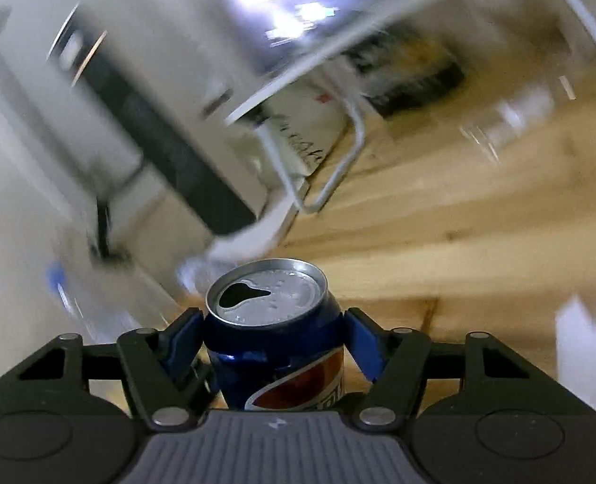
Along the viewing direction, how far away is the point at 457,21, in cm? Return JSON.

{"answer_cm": 50.0}

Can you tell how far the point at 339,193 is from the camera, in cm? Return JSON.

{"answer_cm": 55.9}

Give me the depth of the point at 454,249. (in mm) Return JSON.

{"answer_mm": 303}

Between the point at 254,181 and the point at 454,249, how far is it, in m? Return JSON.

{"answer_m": 0.426}

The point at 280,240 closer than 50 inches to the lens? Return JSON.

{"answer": true}

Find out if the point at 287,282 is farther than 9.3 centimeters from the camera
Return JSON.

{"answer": true}

